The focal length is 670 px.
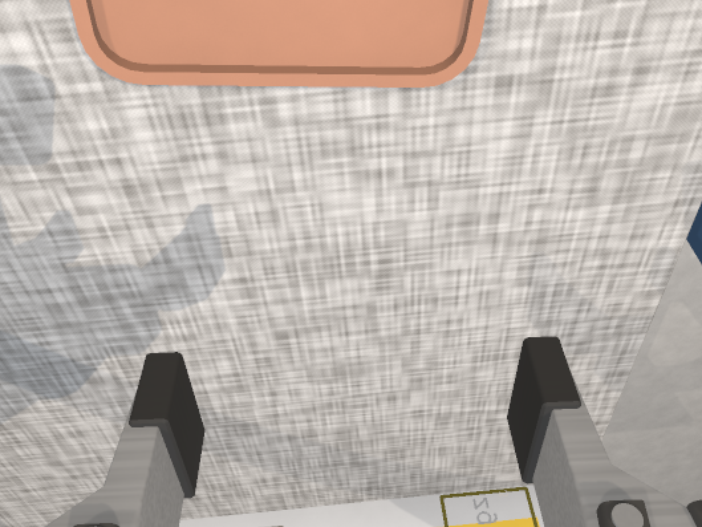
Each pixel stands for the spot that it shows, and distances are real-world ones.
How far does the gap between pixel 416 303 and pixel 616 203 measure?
15.0 cm

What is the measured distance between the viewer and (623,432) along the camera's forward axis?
2107mm

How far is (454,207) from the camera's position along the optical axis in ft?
1.371

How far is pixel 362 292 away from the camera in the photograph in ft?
1.540

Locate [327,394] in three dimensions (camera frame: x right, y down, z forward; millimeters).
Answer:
(-20, 109, 559)

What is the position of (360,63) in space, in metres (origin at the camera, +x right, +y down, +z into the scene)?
(0.005, -0.101, 0.338)

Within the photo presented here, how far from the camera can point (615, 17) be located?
0.333 meters

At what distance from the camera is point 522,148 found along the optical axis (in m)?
0.388

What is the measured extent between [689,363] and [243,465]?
1.599 meters

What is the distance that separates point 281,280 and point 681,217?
267 millimetres

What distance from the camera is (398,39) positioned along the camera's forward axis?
1.083 ft

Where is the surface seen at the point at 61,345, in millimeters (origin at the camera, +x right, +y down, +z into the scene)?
(-209, 60, 487)

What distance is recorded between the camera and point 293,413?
1.890 feet

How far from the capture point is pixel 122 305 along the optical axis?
0.461 meters

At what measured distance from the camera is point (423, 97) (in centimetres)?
35.9
